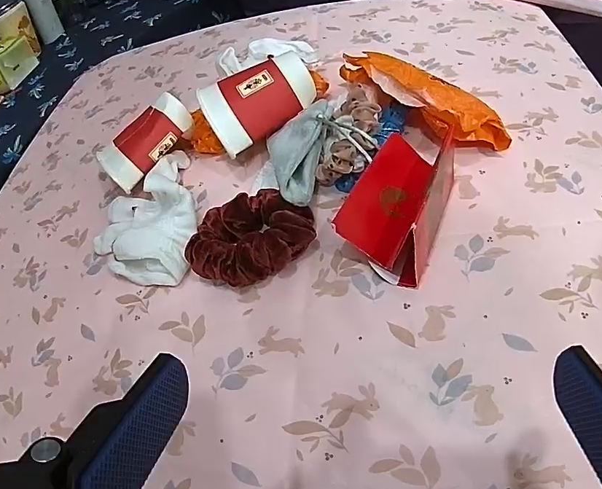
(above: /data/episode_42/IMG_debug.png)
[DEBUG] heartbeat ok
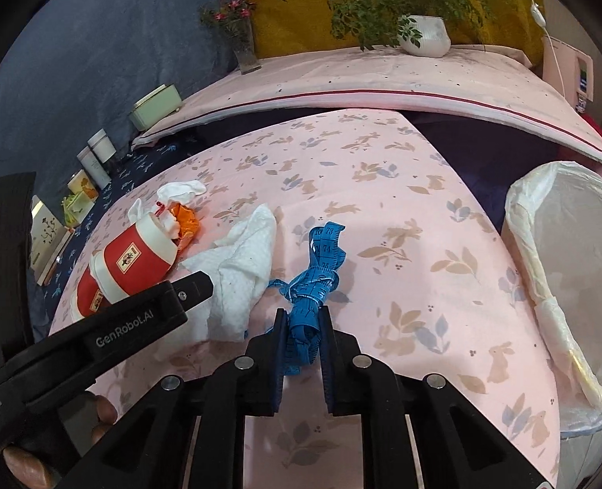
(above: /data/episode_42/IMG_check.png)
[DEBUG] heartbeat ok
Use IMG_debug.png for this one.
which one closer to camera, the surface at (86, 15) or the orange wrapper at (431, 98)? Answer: The nearer one is the orange wrapper at (431, 98).
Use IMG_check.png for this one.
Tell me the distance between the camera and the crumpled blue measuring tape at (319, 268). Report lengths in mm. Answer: Roughly 130 mm from the viewpoint.
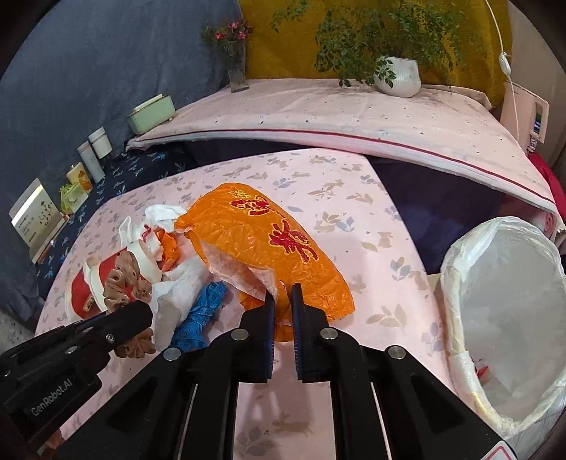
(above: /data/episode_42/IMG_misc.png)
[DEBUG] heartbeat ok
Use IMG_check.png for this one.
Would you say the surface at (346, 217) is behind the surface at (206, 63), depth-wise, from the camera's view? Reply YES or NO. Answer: NO
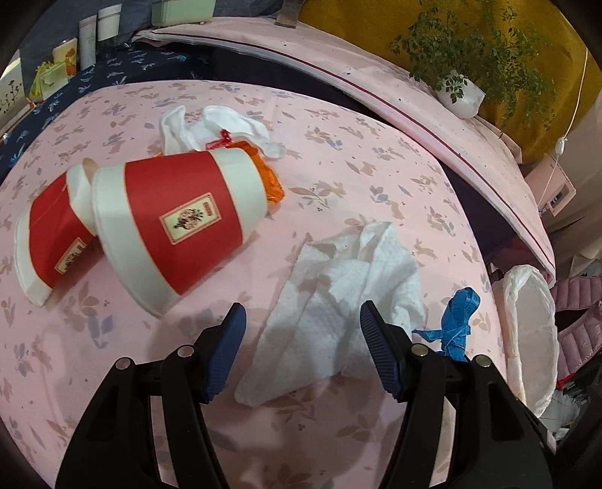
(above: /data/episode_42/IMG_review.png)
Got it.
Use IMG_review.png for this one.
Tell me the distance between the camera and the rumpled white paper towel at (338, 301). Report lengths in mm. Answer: The rumpled white paper towel at (338, 301) sits about 137 mm away.
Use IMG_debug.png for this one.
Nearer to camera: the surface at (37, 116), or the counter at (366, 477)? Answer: The counter at (366, 477) is nearer the lens.
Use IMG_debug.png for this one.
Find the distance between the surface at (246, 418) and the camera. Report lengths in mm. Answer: It's about 239 mm away.
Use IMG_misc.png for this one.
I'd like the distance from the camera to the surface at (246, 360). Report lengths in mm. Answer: Around 68 mm.
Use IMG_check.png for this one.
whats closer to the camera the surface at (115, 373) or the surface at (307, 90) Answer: the surface at (115, 373)
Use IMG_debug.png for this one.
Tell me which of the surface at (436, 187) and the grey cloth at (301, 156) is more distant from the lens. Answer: The more distant is the grey cloth at (301, 156).
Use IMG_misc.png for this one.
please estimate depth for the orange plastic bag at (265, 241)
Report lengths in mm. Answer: Approximately 122 mm.
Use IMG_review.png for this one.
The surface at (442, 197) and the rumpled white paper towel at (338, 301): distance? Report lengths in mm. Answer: My estimate is 226 mm.
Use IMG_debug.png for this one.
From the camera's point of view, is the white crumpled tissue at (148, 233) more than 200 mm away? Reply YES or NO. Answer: YES
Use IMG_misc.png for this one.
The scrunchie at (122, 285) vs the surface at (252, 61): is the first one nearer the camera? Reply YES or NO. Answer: YES
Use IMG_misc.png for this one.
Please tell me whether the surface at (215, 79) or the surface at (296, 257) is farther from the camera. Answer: The surface at (215, 79) is more distant.
